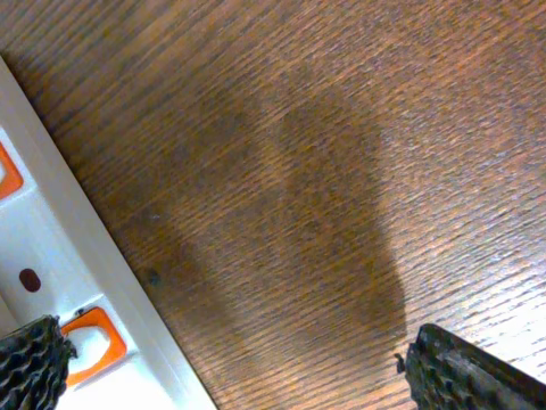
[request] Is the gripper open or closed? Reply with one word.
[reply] Open
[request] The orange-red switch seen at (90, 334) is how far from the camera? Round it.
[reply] 10 centimeters
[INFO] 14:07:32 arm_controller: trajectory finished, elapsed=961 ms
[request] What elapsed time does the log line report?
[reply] 961 ms
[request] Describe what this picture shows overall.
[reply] A close view of a brown wooden surface with a soft shadow across it. Along the left side is part of a white object with orange-framed white parts and a dark reddish oval spot. Two dark, textured gripper tips reach in from the bottom corners.
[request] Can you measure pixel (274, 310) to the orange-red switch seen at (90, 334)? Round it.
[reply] 5 centimeters
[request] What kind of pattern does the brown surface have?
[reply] It has a streaky wood grain running diagonally.
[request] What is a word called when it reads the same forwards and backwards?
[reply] It is called a palindrome.
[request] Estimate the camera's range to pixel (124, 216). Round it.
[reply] 11 centimeters
